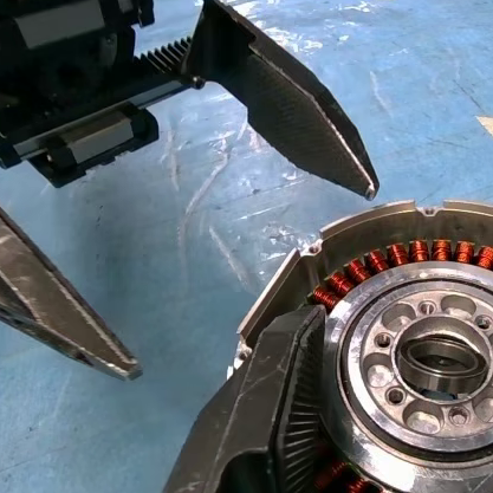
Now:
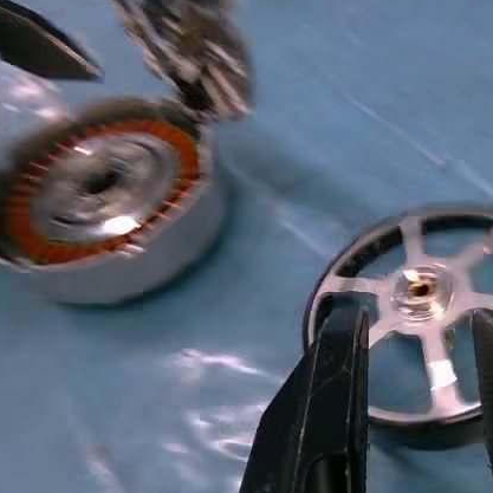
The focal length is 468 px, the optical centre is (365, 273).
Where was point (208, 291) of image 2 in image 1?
out of view
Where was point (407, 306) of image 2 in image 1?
out of view
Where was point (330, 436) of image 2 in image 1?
on the gripper
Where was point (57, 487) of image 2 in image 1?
out of view
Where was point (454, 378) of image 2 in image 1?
out of view
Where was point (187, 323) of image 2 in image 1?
out of view
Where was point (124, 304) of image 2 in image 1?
out of view
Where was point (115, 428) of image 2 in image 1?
out of view
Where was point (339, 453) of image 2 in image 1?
on the gripper
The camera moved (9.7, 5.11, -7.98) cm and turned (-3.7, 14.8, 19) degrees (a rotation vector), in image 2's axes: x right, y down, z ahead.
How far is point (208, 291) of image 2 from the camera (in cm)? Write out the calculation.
Same point in image 1: out of view, so can't triangulate
Depth by eye ~ 18.0 cm
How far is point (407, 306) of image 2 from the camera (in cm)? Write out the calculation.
Same point in image 1: out of view, so can't triangulate
Depth by eye ~ 13.5 cm
